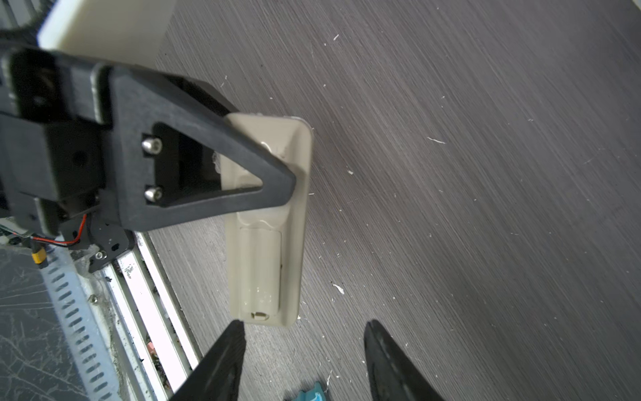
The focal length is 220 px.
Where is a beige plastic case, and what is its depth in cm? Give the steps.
Pixel: (263, 233)
Edges: (224, 219), (305, 220)
Size in pixels = sqrt((305 - 224)^2 + (220 - 219)^2) = 81 px
Physical size ≈ 4.6 cm
Distance from the camera = focal length * physical size / size in pixels = 220 * 4.6 / 81 = 12.5 cm
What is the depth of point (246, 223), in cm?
12.5
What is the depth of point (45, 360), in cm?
26.4
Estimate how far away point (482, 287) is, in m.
0.265
